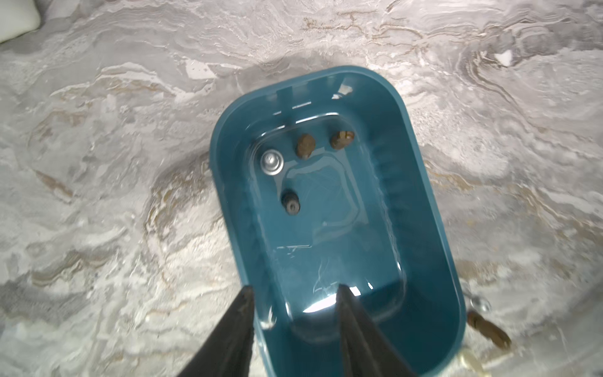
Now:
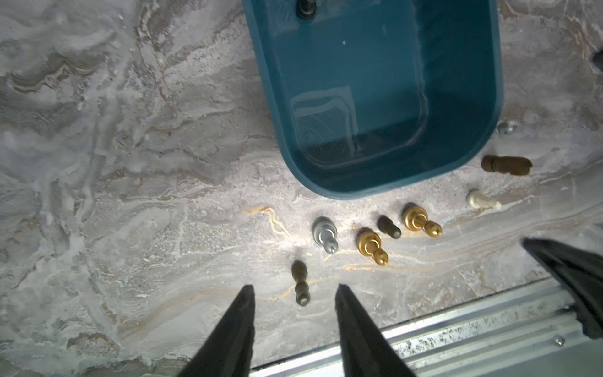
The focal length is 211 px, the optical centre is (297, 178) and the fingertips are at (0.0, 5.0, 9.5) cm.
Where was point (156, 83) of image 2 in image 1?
[159, 269]
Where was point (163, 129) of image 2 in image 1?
[163, 310]
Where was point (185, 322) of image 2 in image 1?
out of view
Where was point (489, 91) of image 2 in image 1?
[452, 299]
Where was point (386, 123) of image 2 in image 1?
[370, 291]
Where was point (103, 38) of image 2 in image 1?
[115, 234]
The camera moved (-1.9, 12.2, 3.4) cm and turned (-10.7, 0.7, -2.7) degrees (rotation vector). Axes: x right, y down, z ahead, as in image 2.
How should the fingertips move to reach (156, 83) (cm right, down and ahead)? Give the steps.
In image 1: (159, 269)
Lens distortion: small, but non-square pixels can throw off triangulation
Depth by eye: about 19.6 cm
Right of the camera: about -13.1 cm
Down from the camera: about -8.3 cm
Offset = (right, down, depth) - fingertips = (-13.1, -8.3, 19.6) - (0.0, 5.0, 9.5) = (-13.1, -13.3, 10.1) cm
Between the fingers? no
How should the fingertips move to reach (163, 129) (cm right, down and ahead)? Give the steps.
In image 1: (163, 310)
Lens distortion: small, but non-square pixels can throw off triangulation
Depth by eye: about 20.1 cm
Right of the camera: about -12.8 cm
Down from the camera: about -4.4 cm
Offset = (right, down, depth) - fingertips = (-12.8, -4.4, 20.1) - (0.0, 5.0, 9.5) = (-12.8, -9.4, 10.6) cm
Between the fingers? no
